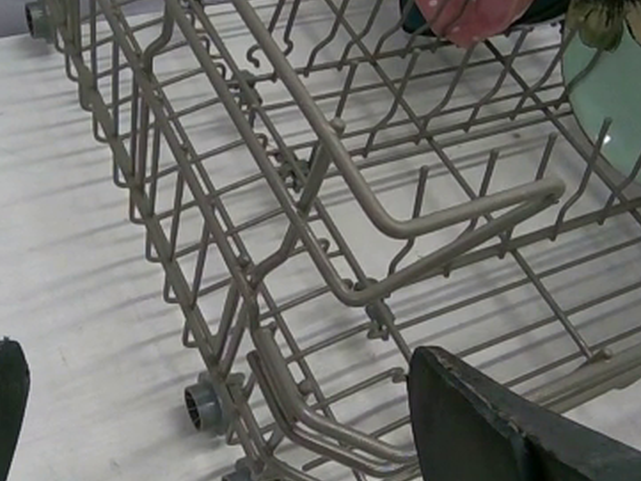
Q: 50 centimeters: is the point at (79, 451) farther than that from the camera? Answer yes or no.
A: No.
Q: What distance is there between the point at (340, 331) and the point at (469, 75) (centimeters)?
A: 28.2
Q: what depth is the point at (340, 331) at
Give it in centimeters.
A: 42.8
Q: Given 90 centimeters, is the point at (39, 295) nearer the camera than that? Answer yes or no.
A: Yes.
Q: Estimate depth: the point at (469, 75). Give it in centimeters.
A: 60.4
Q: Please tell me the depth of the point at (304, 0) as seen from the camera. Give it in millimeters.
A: 614
